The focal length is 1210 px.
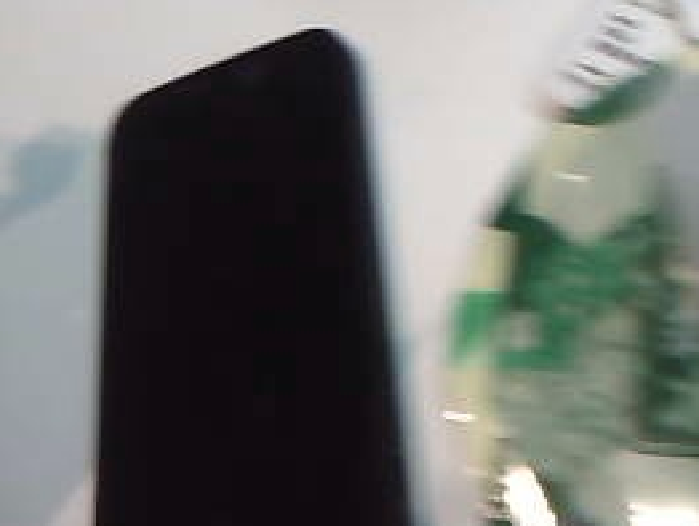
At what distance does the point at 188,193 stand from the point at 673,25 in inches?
5.42

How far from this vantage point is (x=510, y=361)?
0.567 ft

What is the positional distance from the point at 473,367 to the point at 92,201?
8.47 inches

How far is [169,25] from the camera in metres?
0.38

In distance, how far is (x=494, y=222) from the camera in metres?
0.18

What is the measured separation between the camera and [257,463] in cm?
29.0

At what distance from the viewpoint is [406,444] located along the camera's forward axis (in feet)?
0.93

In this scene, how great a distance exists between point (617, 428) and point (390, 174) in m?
0.16

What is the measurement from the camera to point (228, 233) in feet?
1.06

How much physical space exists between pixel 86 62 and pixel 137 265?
0.09 m

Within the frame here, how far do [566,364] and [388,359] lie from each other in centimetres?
12.1

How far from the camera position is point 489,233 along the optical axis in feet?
0.60

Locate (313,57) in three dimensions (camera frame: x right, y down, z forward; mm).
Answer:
(-10, -56, 330)

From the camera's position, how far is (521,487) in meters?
0.17

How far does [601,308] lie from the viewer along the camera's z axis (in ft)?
0.56

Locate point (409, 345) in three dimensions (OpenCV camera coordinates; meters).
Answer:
(0.015, 0.020, 0.294)

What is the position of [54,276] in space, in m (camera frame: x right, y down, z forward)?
(-0.084, 0.003, 0.363)
